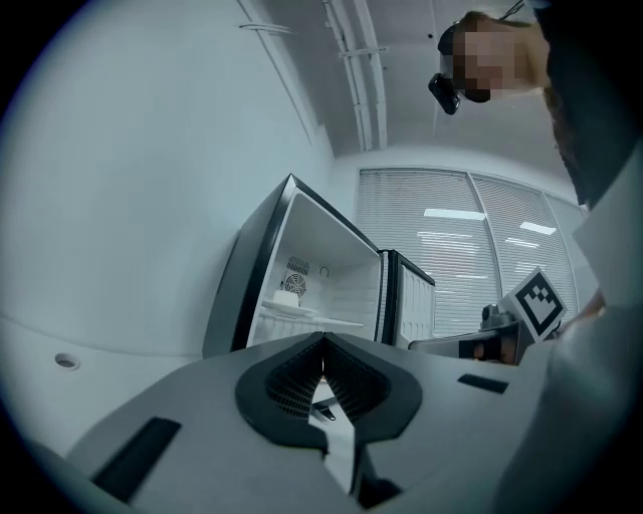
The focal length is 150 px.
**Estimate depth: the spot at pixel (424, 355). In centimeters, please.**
Roughly 6.2 cm from the viewpoint.

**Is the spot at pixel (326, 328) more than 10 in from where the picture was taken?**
Yes

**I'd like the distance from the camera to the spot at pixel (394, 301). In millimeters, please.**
Approximately 435 mm.

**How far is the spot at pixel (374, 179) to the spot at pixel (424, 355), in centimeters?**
Around 157.0 cm.

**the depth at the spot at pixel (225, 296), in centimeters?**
The spot at pixel (225, 296) sits about 29.1 cm away.

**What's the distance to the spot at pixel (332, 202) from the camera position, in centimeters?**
About 130.2 cm from the camera.

